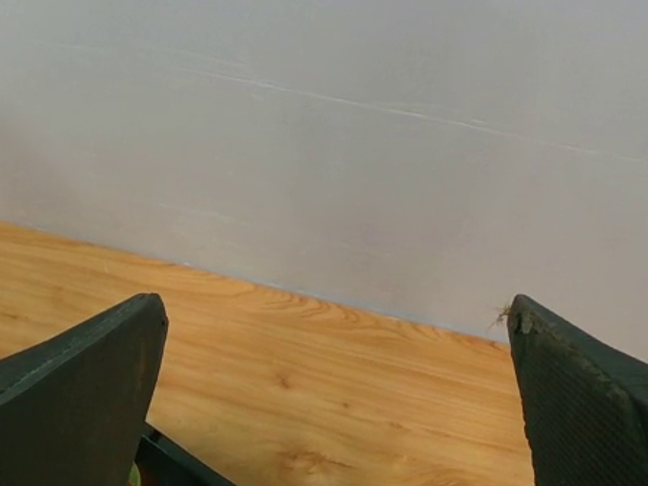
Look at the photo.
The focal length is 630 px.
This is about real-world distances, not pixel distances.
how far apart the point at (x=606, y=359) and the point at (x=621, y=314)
Close to 17.4 inches.
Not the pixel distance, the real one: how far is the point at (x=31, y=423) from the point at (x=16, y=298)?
About 21.7 inches, straight-line.
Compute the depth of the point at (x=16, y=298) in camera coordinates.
Somewhere near 23.3 inches.
